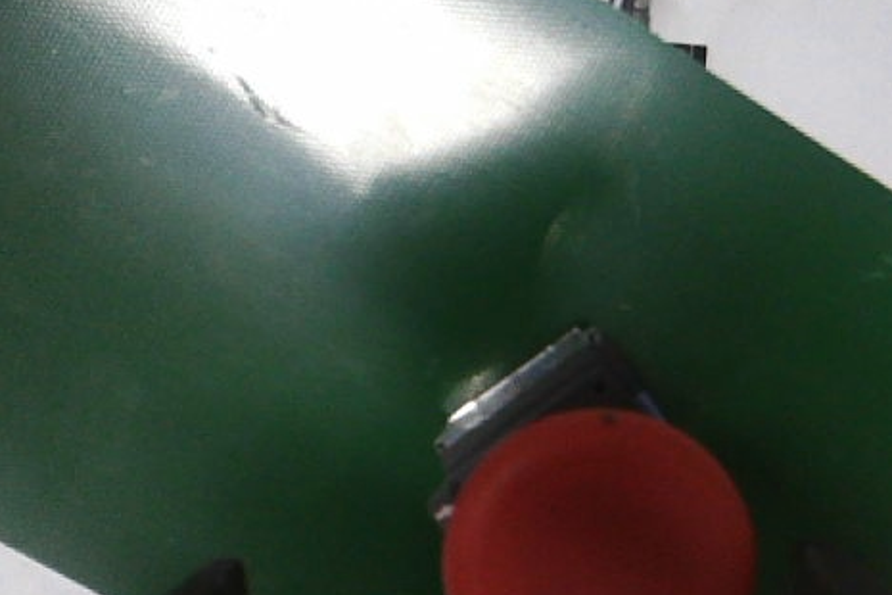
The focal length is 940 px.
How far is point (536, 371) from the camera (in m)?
0.181
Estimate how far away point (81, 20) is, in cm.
17.1
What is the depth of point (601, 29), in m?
0.174
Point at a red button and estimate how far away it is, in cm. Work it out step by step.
Location: (599, 547)
Opposite edges: (444, 563), (754, 563)
Size in pixels = 754 - 444 = 310 px
Actual size ≈ 4.4 cm
Depth = focal length × actual size / size in pixels = 940 × 4.4 / 310 = 13.3 cm
